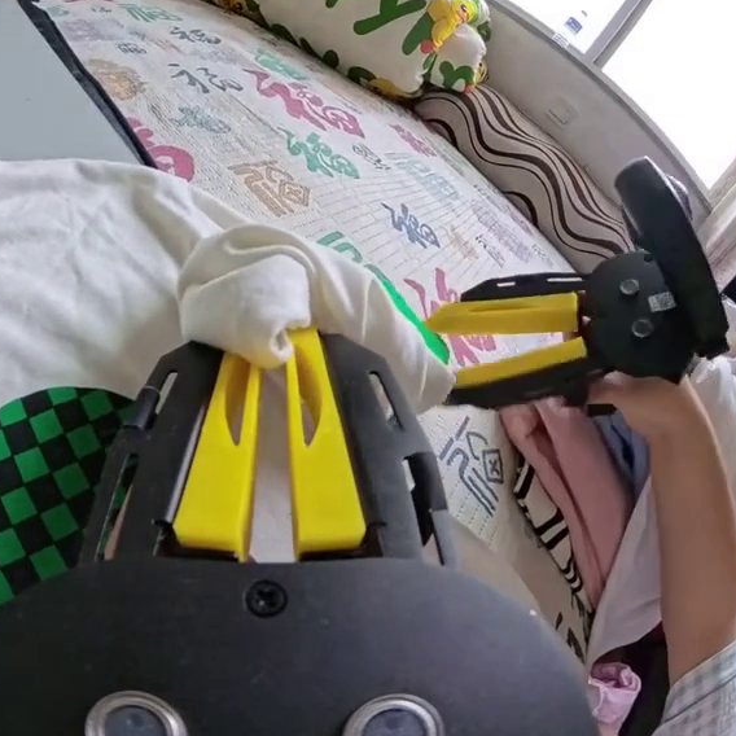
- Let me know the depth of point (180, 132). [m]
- 0.264m
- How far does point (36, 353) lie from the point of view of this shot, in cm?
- 11.3cm
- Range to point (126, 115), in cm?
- 23.1cm
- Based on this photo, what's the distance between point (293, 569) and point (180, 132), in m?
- 0.366m
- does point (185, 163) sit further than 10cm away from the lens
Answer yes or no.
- Yes
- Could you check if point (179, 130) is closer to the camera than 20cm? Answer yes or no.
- No
